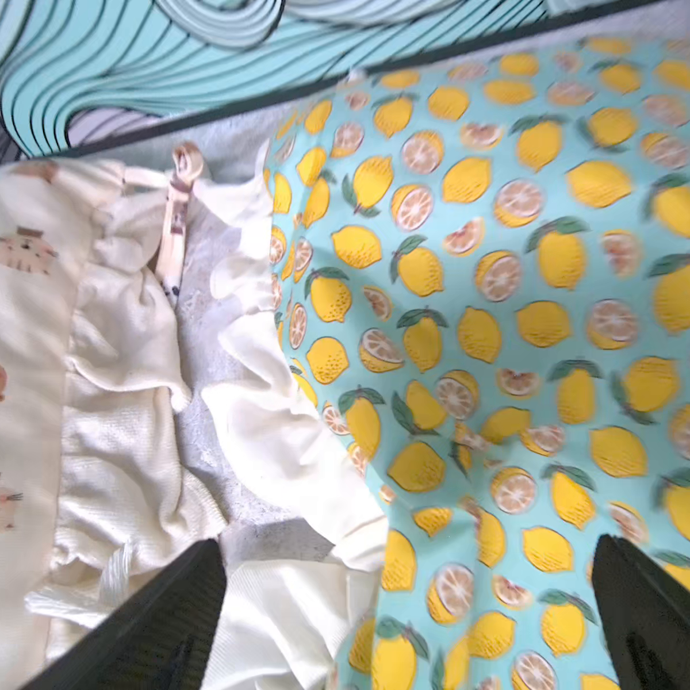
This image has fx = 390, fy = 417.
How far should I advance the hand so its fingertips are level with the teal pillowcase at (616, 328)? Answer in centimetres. 8.5 cm
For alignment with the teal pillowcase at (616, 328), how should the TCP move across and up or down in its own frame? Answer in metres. 0.091 m to the right and 0.021 m up
